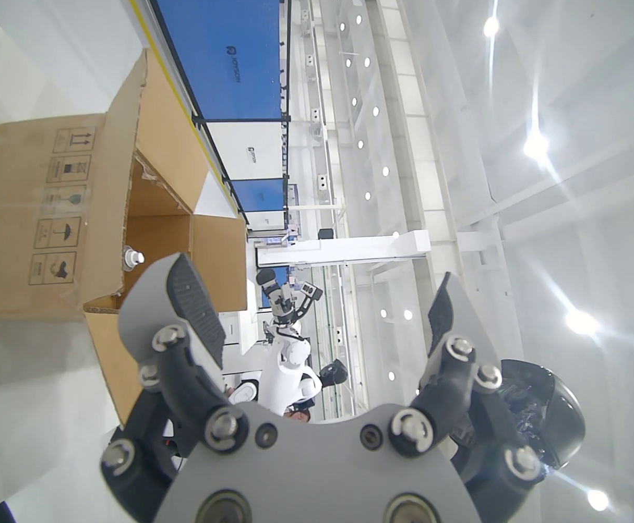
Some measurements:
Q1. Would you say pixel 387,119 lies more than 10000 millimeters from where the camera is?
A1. no

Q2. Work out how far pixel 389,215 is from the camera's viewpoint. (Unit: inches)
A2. 248 inches

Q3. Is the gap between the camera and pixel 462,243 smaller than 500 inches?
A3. yes

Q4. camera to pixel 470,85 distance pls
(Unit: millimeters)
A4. 4452 millimeters

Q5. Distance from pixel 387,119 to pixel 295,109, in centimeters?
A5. 263 centimeters

